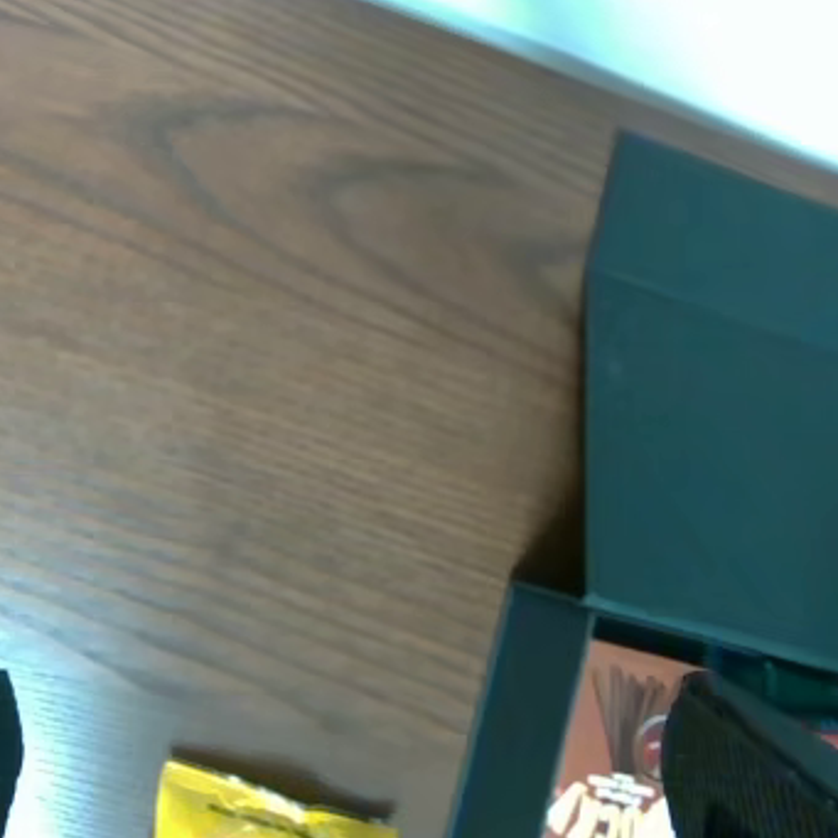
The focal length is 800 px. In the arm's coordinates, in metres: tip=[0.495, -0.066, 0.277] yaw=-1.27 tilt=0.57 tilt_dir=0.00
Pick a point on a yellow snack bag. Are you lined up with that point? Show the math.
Yellow snack bag: at (234, 826)
Where the gripper would land: (220, 550)
Gap right in the image ≈ 0.008 m
Gap up in the image ≈ -0.120 m
Image right, in the arm's axes = (cos(yaw), sin(yaw)) = (cos(-1.27), sin(-1.27)) = (0.296, -0.955)
Image up, in the arm's axes = (-sin(yaw), cos(yaw)) = (0.955, 0.296)
Move = gap right × image right + gap up × image up = 0.008 × (0.296, -0.955) + (-0.120) × (0.955, 0.296) = (-0.112, -0.043) m
Target = tip + move = (0.495, -0.066) + (-0.112, -0.043) = (0.383, -0.109) m
Distance to move = √((-0.112)² + (-0.043)²) = 0.120 m
Lined up (within 0.02 m)? 0.120 ≥ 0.02, so no
